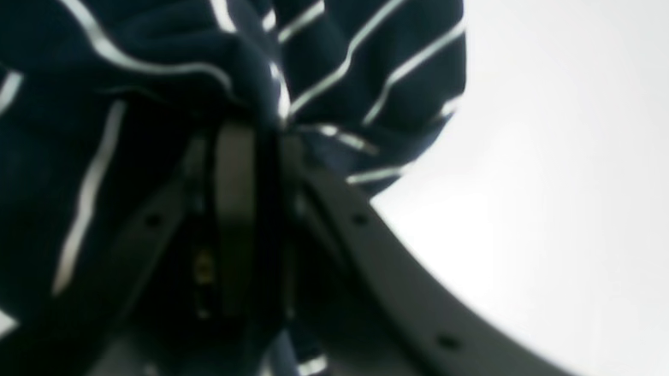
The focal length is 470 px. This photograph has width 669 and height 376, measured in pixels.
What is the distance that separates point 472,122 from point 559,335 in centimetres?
12.4

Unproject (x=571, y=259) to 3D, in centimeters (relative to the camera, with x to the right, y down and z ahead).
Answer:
(12.7, 3.9, 28.2)

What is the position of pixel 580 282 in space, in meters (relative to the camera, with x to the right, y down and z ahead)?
(0.131, 0.051, 0.283)

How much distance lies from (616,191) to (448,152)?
4.18 inches

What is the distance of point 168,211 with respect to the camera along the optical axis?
8.4 centimetres

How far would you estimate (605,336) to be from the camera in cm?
28.7

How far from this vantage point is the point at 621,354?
29.0cm

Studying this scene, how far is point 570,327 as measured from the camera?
0.916 ft

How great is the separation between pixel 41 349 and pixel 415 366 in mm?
45

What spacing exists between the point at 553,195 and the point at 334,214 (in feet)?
0.749

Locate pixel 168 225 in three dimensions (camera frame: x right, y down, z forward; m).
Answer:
(-0.030, 0.007, 0.080)

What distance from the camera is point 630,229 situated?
0.294 meters

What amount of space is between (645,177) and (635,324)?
83 millimetres

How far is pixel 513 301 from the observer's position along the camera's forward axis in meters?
0.269

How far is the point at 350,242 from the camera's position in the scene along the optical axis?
0.257 feet

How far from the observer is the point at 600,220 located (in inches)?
11.37

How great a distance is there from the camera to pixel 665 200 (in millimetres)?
302
